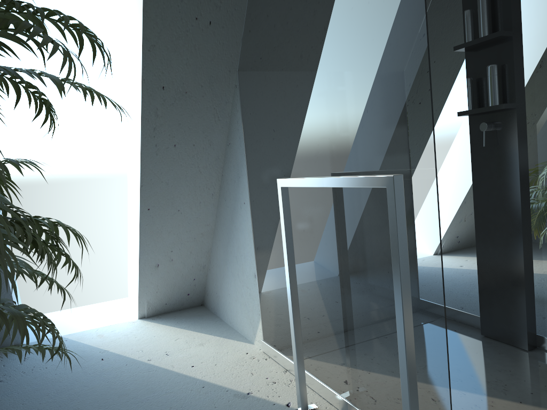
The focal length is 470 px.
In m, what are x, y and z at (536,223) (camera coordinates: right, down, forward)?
(1.13, 0.08, 2.04)

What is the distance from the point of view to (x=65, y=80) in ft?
3.10

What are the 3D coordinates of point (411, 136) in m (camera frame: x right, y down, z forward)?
(0.36, -0.18, 1.23)

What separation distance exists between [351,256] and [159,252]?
5.05 feet

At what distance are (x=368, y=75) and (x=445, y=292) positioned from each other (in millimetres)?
1618

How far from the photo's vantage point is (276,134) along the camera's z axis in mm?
1925

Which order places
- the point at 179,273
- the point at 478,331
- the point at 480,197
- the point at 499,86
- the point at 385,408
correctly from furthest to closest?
the point at 179,273 → the point at 478,331 → the point at 480,197 → the point at 499,86 → the point at 385,408

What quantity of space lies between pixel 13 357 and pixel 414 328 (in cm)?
226

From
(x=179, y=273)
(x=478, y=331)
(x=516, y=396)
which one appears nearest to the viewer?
(x=516, y=396)

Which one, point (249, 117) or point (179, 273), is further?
point (179, 273)

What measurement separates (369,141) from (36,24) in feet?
2.97

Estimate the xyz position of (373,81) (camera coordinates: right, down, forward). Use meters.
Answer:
(0.28, -0.35, 1.34)

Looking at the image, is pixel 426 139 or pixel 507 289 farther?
pixel 507 289

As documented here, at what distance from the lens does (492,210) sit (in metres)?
2.16

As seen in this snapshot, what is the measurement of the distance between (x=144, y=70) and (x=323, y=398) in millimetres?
1539

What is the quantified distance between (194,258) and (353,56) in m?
1.85

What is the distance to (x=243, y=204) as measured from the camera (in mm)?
2352

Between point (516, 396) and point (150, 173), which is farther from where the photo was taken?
point (150, 173)

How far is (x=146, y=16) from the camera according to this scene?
1905mm

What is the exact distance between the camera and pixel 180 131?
231 centimetres

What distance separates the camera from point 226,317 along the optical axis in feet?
9.23

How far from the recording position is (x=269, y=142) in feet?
6.55

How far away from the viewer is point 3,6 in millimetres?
1056
